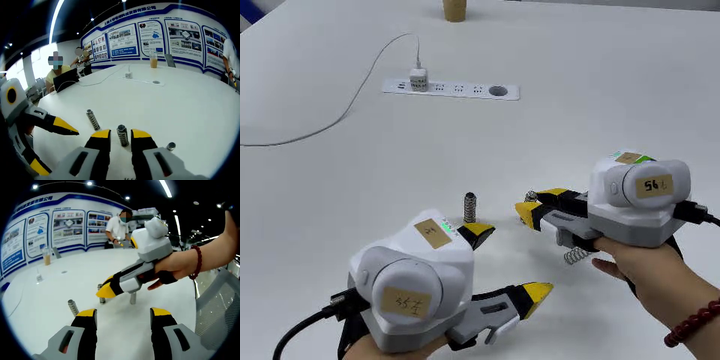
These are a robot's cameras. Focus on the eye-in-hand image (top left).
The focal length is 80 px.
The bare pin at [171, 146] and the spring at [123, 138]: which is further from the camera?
the spring
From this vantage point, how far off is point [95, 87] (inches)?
approximately 16.7 inches
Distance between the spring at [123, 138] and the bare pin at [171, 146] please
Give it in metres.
approximately 0.076 metres
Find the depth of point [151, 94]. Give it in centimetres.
approximately 29.0 centimetres
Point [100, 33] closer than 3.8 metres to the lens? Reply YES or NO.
YES
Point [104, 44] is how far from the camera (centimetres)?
approximately 265.7 centimetres
